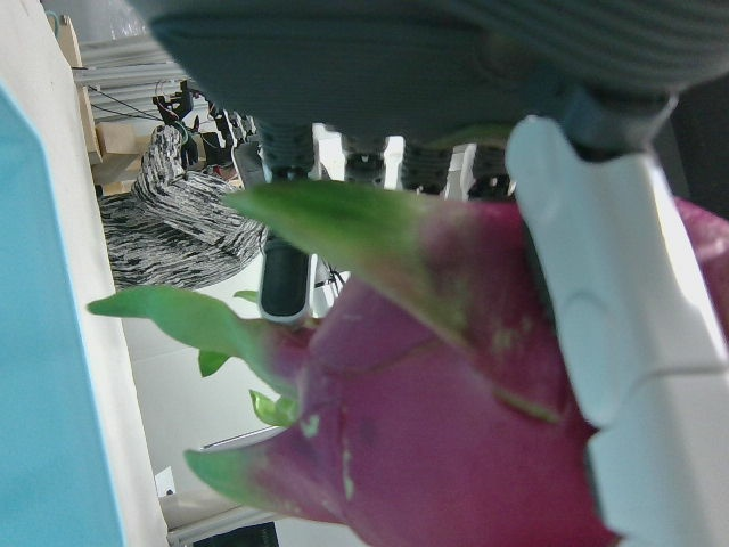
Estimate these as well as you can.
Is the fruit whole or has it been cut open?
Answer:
It looks whole
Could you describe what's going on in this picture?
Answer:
A robotic hand with white and dark segments is holding a pink dragon fruit with green-tipped scales, seen very close up. A flat light blue surface runs along the left side. Behind them is a cluttered room with a black-and-white streaked cloth and some dark equipment.
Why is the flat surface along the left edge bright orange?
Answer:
It isn't orange; the flat surface along the left edge is light blue.
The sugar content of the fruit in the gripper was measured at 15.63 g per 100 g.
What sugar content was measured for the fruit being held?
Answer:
15.63 g per 100 g
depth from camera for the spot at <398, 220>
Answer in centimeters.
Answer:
I'd say 9.7 cm.
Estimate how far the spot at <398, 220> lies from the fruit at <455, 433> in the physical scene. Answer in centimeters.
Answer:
Just about 4.0 cm.
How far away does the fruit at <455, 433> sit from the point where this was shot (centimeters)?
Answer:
Depth: 9.4 cm.
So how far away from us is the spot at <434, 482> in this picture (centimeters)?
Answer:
Around 9.5 cm.
